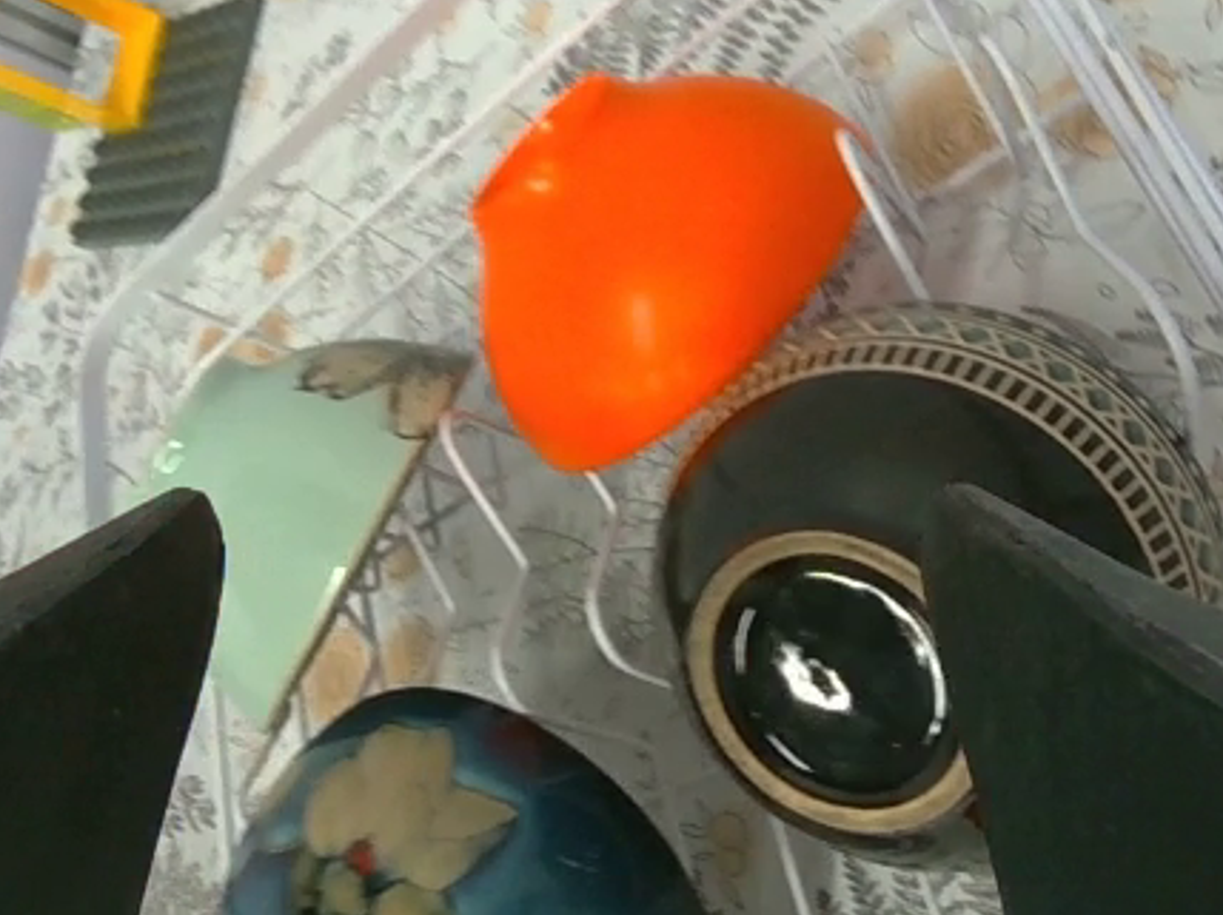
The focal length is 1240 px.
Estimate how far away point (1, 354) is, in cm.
73.3
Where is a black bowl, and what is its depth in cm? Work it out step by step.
Pixel: (922, 394)
Endpoints: (716, 747), (1112, 369)
Span in pixels = sqrt((1112 - 716)^2 + (747 - 369)^2) = 547 px
True span: about 9.8 cm
Depth = focal length * true span / span in pixels = 1240 * 9.8 / 547 = 22.2 cm
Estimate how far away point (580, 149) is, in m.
0.276
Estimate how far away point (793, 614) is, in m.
0.207
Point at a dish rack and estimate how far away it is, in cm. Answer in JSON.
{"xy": [1047, 209], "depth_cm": 31.5}
